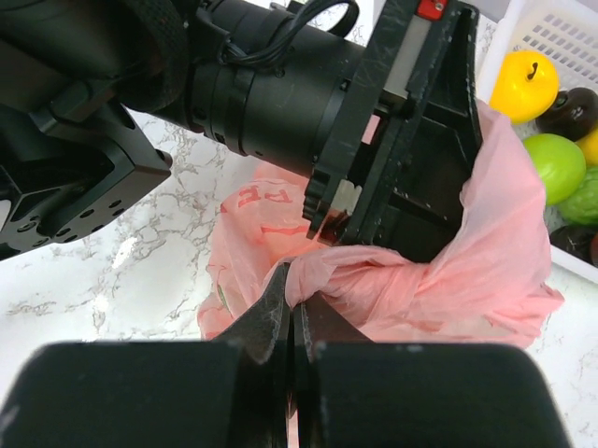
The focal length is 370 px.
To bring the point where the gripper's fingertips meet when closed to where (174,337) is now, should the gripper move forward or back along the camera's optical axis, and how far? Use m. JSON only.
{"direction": "forward", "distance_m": 0.205}

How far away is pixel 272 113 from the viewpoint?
132 mm

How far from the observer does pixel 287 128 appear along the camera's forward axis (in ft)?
0.438

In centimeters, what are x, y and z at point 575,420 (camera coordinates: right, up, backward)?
(32.9, -23.2, -42.9)

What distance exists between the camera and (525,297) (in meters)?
0.135

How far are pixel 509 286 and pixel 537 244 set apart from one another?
0.020m

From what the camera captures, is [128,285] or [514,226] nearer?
[514,226]

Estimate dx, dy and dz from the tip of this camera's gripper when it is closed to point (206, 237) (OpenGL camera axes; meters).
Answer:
(-0.090, 0.008, -0.223)

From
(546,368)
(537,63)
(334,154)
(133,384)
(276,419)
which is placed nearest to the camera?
(133,384)

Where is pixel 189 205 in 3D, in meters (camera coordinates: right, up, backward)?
(-0.110, 0.019, -0.373)

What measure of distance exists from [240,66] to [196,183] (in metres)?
0.263

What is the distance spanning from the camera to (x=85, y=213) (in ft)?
0.499

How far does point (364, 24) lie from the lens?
0.441m

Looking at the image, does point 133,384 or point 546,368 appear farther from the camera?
point 546,368

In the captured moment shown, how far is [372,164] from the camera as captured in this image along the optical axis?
0.124 m

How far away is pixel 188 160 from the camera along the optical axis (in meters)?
0.379

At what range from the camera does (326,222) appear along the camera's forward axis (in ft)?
0.417

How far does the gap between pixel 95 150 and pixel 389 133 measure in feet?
0.375

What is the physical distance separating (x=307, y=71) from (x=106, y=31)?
62mm

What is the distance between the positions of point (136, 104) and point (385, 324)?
121 millimetres

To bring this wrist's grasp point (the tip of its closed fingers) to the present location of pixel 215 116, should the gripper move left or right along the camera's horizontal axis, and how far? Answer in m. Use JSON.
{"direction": "left", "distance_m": 0.029}

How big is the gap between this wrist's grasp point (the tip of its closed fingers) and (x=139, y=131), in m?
0.097

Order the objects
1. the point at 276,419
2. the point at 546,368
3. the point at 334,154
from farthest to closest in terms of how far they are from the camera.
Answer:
1. the point at 546,368
2. the point at 334,154
3. the point at 276,419

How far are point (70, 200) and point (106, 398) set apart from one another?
0.137 m

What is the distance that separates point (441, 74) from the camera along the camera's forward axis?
0.451 feet

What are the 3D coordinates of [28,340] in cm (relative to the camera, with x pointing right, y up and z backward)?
(-24.5, -10.5, -32.9)

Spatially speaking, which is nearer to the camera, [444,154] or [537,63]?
[444,154]
